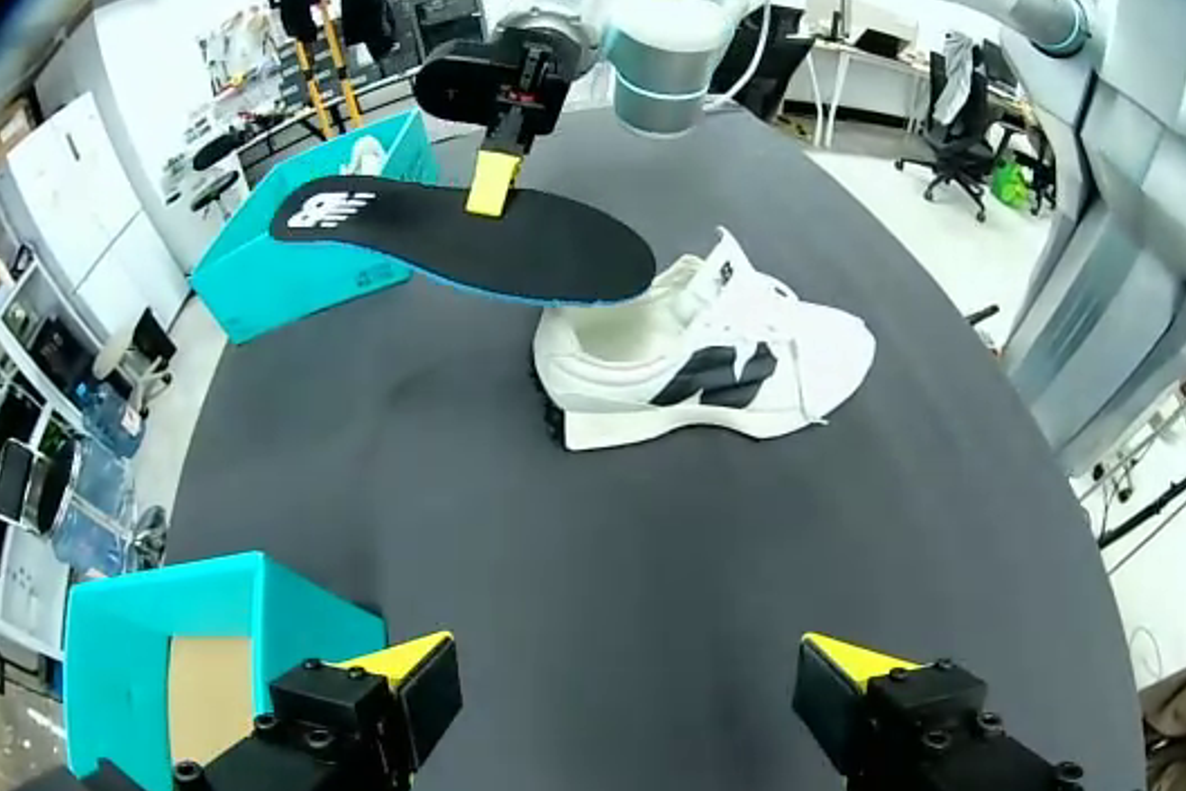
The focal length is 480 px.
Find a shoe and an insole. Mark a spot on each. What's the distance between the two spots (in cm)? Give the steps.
Shoe: pixel (715, 344), depth ~ 31.5 cm
Insole: pixel (560, 250), depth ~ 25.8 cm
Offset in the image plane ~ 10.9 cm
Depth offset = 31.5 - 25.8 = 5.7 cm
Straight-line distance = sqrt(offset in the image plane**2 + depth offset**2) = sqrt(10.9**2 + 5.7**2) = 12.3 cm
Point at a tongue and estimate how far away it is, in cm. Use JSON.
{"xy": [726, 261], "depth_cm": 28.2}
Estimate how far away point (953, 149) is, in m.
1.79
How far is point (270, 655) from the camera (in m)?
0.17
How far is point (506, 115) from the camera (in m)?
0.24
